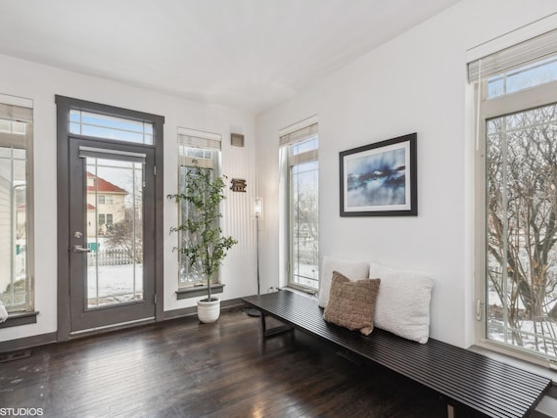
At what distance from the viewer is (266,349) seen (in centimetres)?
283

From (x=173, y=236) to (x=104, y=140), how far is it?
1340 millimetres

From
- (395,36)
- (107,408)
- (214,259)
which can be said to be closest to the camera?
(107,408)

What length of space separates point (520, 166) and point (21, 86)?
14.1ft

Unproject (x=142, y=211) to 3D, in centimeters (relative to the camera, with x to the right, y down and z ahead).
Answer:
(-162, 4, 359)

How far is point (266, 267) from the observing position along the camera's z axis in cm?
425

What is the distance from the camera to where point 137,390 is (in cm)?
219

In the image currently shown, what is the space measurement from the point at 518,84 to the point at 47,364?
4.20 meters

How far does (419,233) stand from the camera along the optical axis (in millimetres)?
2390

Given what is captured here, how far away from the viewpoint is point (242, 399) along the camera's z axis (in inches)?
80.8

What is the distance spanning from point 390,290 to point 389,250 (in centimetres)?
38

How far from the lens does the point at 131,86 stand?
138 inches

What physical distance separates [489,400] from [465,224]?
1.07 meters

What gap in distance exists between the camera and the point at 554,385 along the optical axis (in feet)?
5.71

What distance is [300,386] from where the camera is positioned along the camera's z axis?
2209mm

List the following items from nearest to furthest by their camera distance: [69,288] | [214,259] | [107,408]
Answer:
[107,408], [69,288], [214,259]

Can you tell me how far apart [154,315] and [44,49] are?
2947mm

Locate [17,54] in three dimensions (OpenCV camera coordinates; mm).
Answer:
(-2466, -1459, 2842)

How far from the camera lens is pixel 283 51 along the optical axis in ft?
9.15

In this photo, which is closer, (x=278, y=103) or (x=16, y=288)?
(x=16, y=288)

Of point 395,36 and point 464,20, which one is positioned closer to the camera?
point 464,20

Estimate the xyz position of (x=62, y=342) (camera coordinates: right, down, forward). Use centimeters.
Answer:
(-219, 135, 305)

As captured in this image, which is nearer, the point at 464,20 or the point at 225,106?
the point at 464,20
